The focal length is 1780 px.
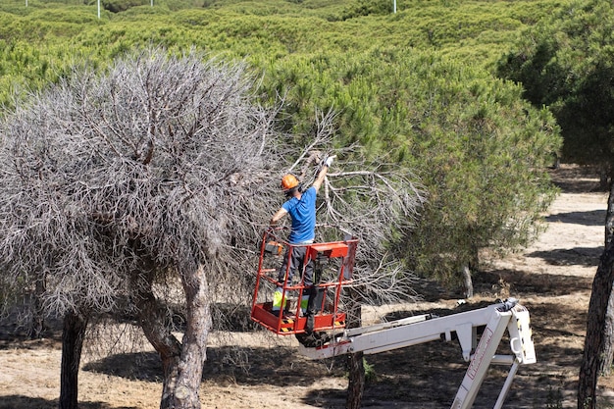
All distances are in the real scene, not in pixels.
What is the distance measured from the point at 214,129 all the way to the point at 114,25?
167ft

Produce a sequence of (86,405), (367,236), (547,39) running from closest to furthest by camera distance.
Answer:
(367,236) < (86,405) < (547,39)

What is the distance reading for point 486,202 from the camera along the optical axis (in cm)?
3179

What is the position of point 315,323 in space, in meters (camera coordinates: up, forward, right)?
(-1.16, 17.30, 0.08)

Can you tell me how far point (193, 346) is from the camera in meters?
19.6

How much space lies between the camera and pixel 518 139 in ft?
112

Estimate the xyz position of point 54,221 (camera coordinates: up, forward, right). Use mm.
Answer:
(-174, 18544, -2638)

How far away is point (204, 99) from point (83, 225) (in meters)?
1.90

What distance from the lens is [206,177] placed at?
18898mm

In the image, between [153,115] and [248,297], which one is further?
[248,297]

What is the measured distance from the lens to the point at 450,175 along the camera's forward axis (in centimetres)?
2850

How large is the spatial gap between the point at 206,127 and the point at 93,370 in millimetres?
15981

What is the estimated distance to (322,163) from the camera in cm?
1896

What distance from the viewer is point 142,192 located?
18.2 m

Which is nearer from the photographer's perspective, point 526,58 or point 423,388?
point 423,388

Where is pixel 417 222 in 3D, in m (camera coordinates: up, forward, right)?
(-0.28, 28.18, 1.75)

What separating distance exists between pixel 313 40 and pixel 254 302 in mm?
52126

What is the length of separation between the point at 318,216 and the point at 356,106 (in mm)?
2957

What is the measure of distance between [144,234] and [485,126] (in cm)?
1509

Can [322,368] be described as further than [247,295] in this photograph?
Yes

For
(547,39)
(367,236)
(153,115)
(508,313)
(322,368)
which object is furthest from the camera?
(547,39)

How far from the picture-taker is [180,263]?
19.0 m

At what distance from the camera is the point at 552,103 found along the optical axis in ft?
136
